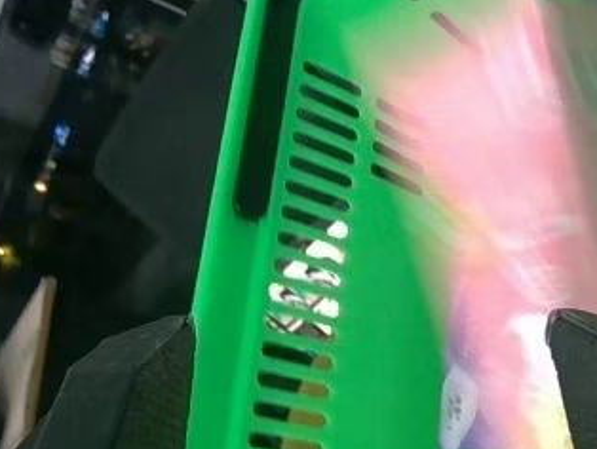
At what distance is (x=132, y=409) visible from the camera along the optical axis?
0.239 ft

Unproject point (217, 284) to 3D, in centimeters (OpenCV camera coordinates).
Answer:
(-3.4, 2.6, 31.6)

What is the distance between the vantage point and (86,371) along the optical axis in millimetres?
80

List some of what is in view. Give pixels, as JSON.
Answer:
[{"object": "blurred pink box", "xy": [518, 269]}]

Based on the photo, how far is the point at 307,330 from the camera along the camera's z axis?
0.326 m

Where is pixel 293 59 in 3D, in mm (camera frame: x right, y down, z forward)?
(-2, -77, 364)

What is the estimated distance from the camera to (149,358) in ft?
0.266

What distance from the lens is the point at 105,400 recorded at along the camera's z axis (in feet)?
0.243

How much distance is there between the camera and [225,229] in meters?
0.325

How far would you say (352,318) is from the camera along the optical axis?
0.334 meters

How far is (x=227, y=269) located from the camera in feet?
1.050
